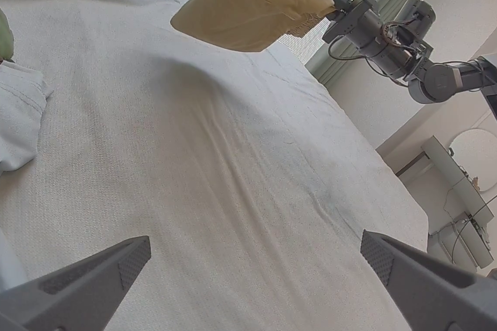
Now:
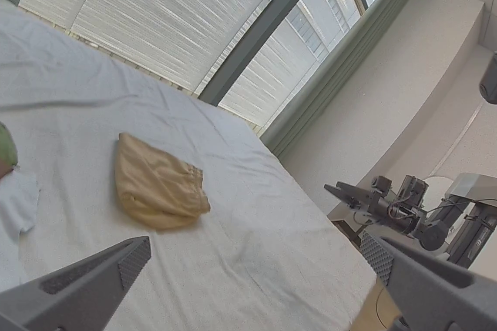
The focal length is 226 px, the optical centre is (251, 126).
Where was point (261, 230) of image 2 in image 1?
[339, 163]
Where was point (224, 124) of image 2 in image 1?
[271, 46]
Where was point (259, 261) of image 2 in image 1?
[347, 200]
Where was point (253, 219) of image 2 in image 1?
[329, 149]
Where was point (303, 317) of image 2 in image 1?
hidden
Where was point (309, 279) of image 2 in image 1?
[389, 223]
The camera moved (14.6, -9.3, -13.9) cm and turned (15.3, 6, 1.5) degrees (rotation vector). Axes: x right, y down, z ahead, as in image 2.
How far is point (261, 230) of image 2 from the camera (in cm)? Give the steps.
Same point in image 1: (339, 163)
Lens distortion: too large to triangulate
Depth ≈ 68.8 cm
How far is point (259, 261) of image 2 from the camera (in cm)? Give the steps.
Same point in image 1: (347, 200)
Lens distortion: too large to triangulate
Depth ≈ 55.4 cm
